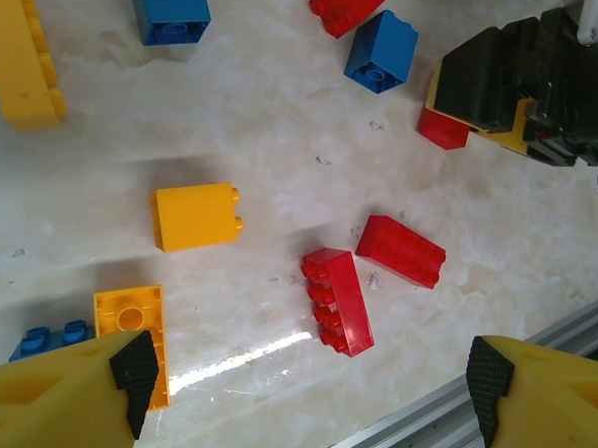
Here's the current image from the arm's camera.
With the photo rotated by two full turns, is the red lego at 328,269 to the right or left of the yellow brick at 195,216? -> right
To put the yellow brick at 195,216 on the opposite side of the blue brick at 382,52 in the camera's view, should it be moved right or left? -> right
